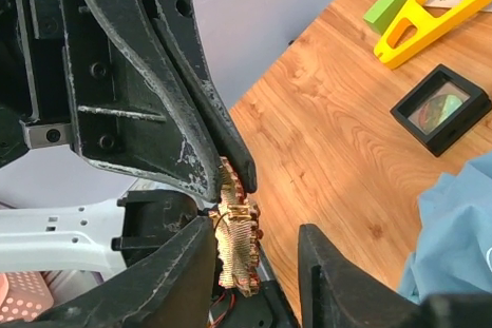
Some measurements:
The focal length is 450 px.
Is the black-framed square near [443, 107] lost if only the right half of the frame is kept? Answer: no
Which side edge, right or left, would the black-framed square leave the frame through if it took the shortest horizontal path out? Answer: right
